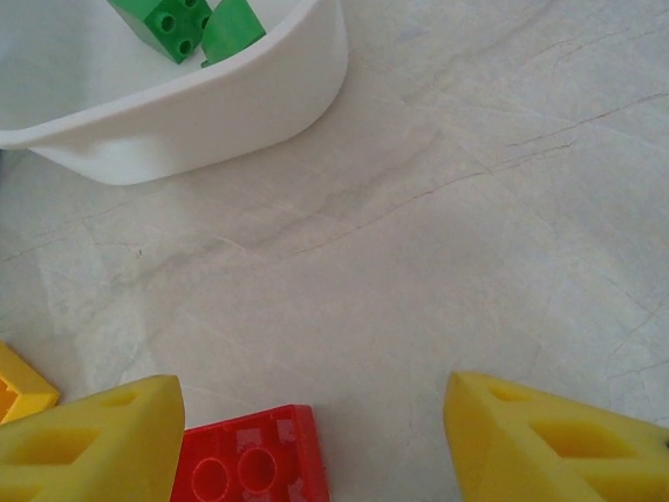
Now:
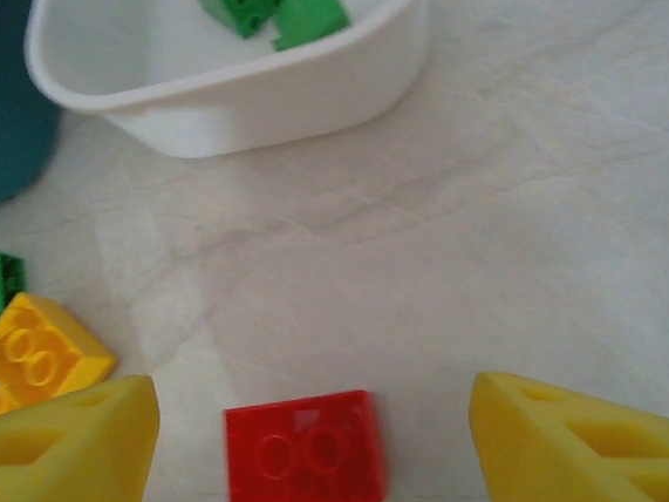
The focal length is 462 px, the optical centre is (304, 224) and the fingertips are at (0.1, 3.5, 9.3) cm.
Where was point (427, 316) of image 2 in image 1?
[362, 324]
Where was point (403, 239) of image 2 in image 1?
[336, 250]
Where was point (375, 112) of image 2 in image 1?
[302, 124]
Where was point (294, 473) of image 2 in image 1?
[229, 495]
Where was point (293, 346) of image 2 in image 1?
[235, 365]
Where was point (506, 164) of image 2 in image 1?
[431, 167]
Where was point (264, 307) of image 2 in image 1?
[205, 328]
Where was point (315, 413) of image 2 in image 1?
[252, 432]
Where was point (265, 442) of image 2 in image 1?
[201, 466]
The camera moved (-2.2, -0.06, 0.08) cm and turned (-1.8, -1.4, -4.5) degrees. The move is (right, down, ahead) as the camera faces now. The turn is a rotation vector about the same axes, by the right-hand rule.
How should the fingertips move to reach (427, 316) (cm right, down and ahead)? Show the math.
In image 1: (362, 324)
Lens distortion: small
Corrected for the turn = (362, 324) rotated by (1.8, 1.4, 4.5) degrees = (366, 314)
Parallax in x = 366 − 427 = -61 px
Pixels from centre = 366 − 304 = 62 px
Depth = (focal length × move right − pixels from centre × move ahead) / parallax = (462 × (-2.2) − 62 × 0.08) / (-61) = (-1016.4 − 4.96) / (-61) = -1021.36 / (-61) = 16.7 cm
Right of the camera = (x − centre x) × depth / focal length = (427 − 304) × 16.7 / 462 = 4.4 cm
Down from the camera = (y − centre y) × depth / focal length = (316 − 224) × 16.7 / 462 = 3.3 cm
From the fingertips = (right, down, depth) − fingertips = (4.4, 3.3, 16.7) − (0.1, 3.5, 9.3) = (4.3, -0.2, 7.4) cm
Would closing now pinch that exact spot? no
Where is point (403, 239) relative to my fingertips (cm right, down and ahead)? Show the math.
In image 1: (336, 250)
Lens distortion: small
Corrected for the turn = (336, 250) rotated by (1.8, 1.4, 4.5) degrees = (346, 238)
Parallax in x = 346 − 403 = -57 px
Pixels from centre = 346 − 304 = 42 px
Depth = (focal length × move right − pixels from centre × move ahead) / parallax = (462 × (-2.2) − 42 × 0.08) / (-57) = (-1016.4 − 3.36) / (-57) = -1019.76 / (-57) = 17.9 cm
Right of the camera = (x − centre x) × depth / focal length = (403 − 304) × 17.9 / 462 = 3.8 cm
Down from the camera = (y − centre y) × depth / focal length = (239 − 224) × 17.9 / 462 = 0.6 cm
From the fingertips = (right, down, depth) − fingertips = (3.8, 0.6, 17.9) − (0.1, 3.5, 9.3) = (3.7, -2.9, 8.6) cm
Would closing now pinch that exact spot? no
